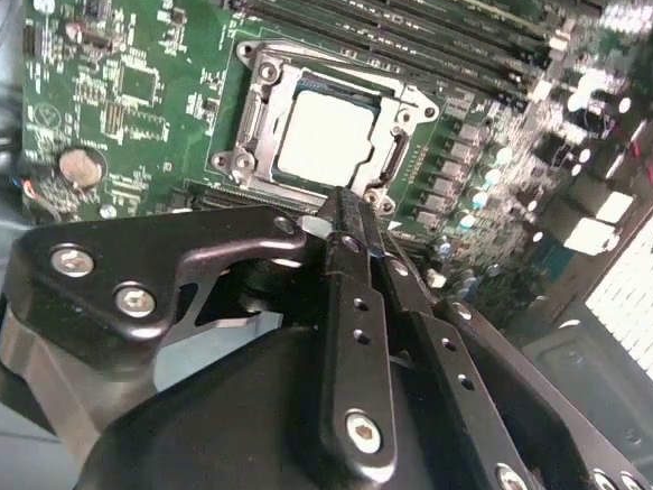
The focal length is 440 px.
The Euclidean distance from the cpu at column 328, row 138 to the black metal-framed socket at column 252, row 113 measures 39 millimetres.
The segment joining the point at column 63, row 260 and the point at column 478, row 455 has a length of 71 millimetres.
The range from the camera to the black metal-framed socket at column 252, row 113 is 213 millimetres.
The camera is separated from the cpu at column 328, row 138 by 221 millimetres.
A straight line from the point at column 451, row 1 to the point at column 310, row 116 would be 82 millimetres long.
